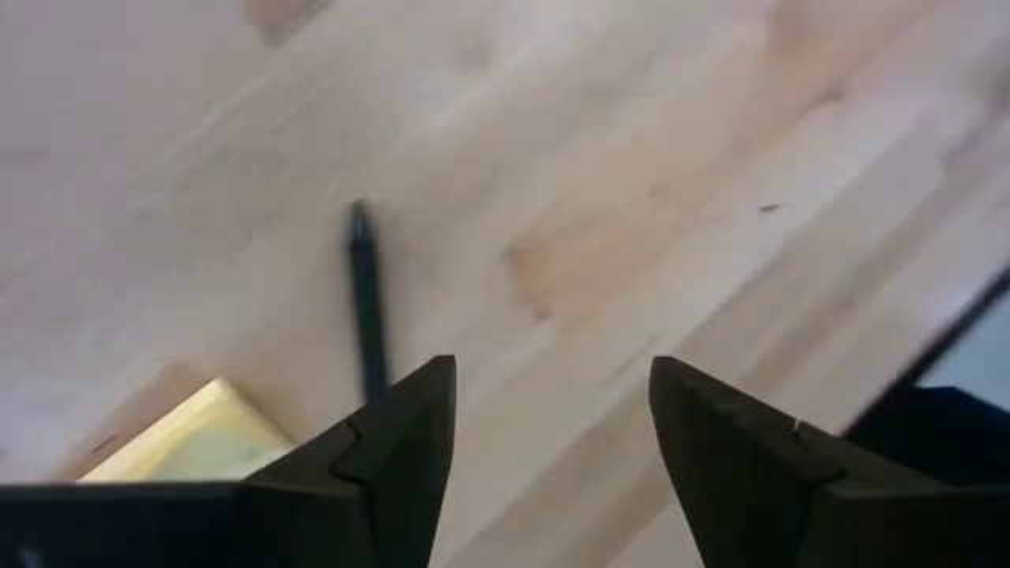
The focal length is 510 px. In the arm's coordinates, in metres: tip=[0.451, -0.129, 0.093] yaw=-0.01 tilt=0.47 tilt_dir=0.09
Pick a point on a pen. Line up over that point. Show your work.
Pen: at (366, 321)
Spot straight below the gripper: (445, 289)
Offset right in the picture ≈ -0.026 m
Offset up in the picture ≈ -0.006 m
Picture right, in the arm's axes = (cos(yaw), sin(yaw)) = (cos(-0.01), sin(-0.01)) = (1.000, -0.010)
Picture up, in the arm's axes = (-sin(yaw), cos(yaw)) = (0.010, 1.000)
Move = offset right · picture right + offset up · picture up = -0.026 · (1.000, -0.010) + (-0.006) · (0.010, 1.000) = (-0.026, -0.006) m
Target = tip + move = (0.451, -0.129) + (-0.026, -0.006) = (0.425, -0.135) m
Length of the move = √((-0.026)² + (-0.006)²) = 0.027 m
Already lined up (within 0.02 m)? 0.027 ≥ 0.02, so no
